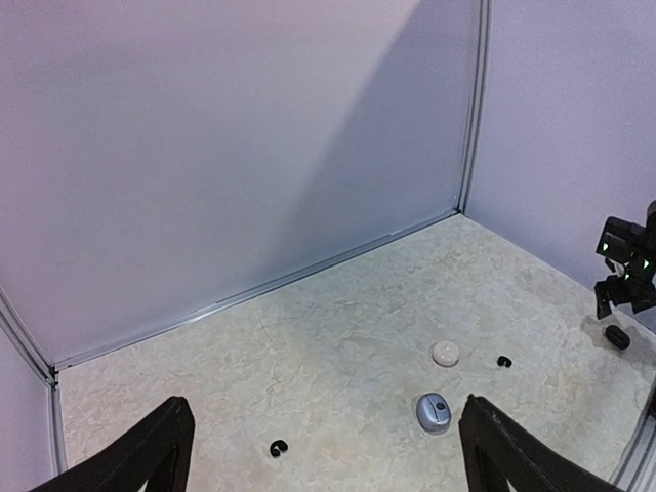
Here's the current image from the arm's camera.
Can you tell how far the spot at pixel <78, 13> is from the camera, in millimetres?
roughly 337 millimeters
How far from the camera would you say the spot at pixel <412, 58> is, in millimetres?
roughly 703 millimeters
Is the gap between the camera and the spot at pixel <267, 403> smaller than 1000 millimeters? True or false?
true
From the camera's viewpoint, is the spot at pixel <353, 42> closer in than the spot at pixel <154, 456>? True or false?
false
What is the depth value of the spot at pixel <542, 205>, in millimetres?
roughly 815 millimeters
